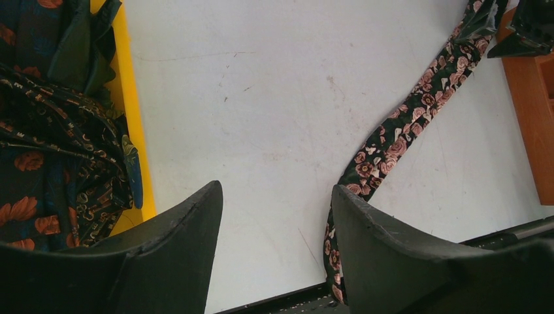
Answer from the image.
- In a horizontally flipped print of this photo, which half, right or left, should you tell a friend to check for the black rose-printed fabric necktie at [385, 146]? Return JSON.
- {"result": "left"}
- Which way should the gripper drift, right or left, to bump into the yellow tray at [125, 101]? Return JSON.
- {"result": "left"}
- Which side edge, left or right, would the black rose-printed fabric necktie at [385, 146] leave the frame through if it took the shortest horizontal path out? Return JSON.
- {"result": "right"}
